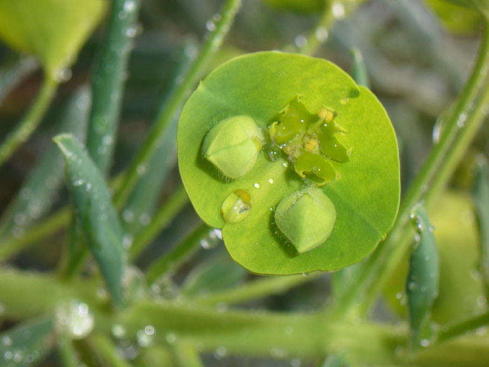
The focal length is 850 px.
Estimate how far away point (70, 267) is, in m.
0.066
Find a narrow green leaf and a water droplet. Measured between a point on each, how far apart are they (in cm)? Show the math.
Narrow green leaf: at (95, 212), depth ≈ 5.6 cm
Water droplet: at (74, 319), depth ≈ 6.5 cm
Difference across the image ≈ 0.9 cm
Depth difference = 6.5 - 5.6 = 0.9 cm
Distance = √(difference across the image² + depth difference²) = √(0.9² + 0.9²) = 1.3 cm
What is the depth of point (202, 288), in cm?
7.5
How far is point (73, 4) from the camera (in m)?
0.072
